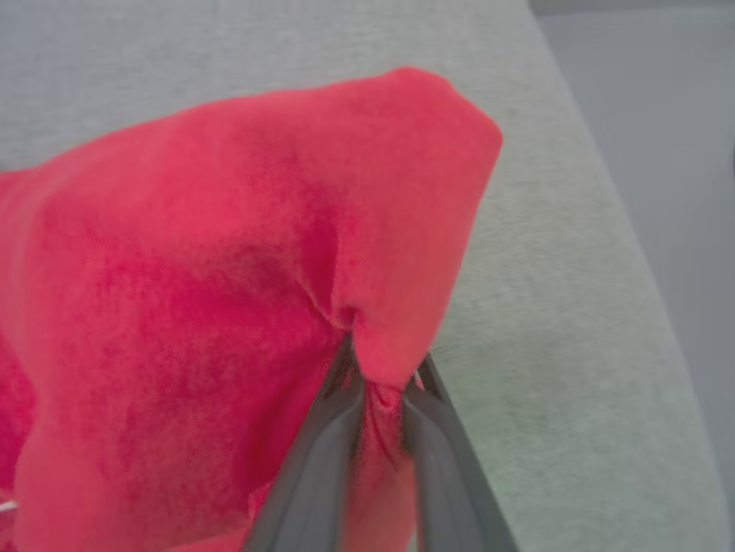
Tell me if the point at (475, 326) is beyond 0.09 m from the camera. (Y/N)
Y
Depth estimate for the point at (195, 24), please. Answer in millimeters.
209 mm
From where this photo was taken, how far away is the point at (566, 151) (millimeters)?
202 mm
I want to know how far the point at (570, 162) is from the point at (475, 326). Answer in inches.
4.2 in
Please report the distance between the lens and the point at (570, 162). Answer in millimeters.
201 mm
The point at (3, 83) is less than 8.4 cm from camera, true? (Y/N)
N
